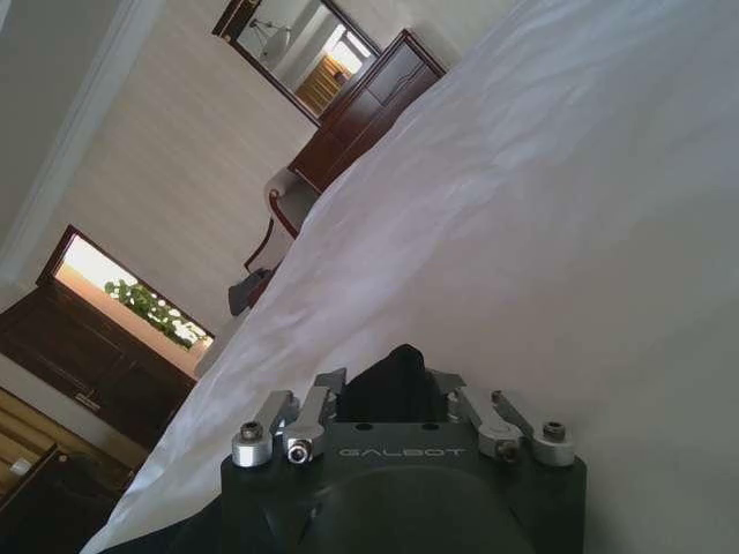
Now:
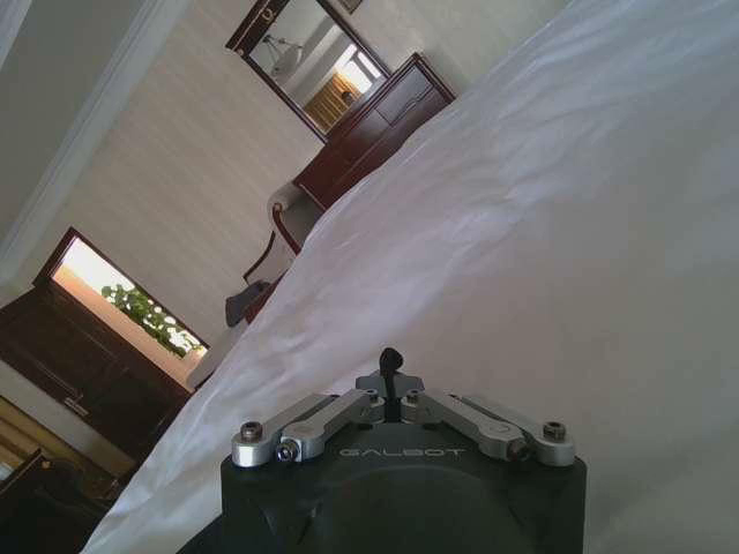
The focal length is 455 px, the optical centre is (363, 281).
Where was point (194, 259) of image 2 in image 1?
[194, 250]
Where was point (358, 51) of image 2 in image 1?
[347, 31]
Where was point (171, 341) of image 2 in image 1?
[177, 333]
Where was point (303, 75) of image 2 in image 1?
[292, 58]
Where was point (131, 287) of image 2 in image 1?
[133, 282]
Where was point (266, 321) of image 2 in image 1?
[266, 304]
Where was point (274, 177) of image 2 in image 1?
[269, 163]
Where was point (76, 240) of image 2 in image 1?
[76, 238]
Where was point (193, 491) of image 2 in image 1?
[203, 463]
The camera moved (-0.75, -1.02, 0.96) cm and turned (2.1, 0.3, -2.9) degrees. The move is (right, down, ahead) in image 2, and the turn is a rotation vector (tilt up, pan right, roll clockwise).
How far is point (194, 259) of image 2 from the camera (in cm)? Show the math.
Same point in image 1: (194, 250)
Lens distortion: small
Corrected for the turn = (194, 250) rotated by (-2.1, -0.3, 2.9) degrees = (193, 258)
Parallax in x = 193 - 194 = -1 px, too small to triangulate
Depth by eye ≈ 410.3 cm
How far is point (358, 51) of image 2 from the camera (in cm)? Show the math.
Same point in image 1: (347, 31)
Lens distortion: small
Corrected for the turn = (347, 31) rotated by (-2.1, -0.3, 2.9) degrees = (357, 52)
Parallax in x = 357 - 358 = -1 px, too small to triangulate
Depth by eye ≈ 309.9 cm
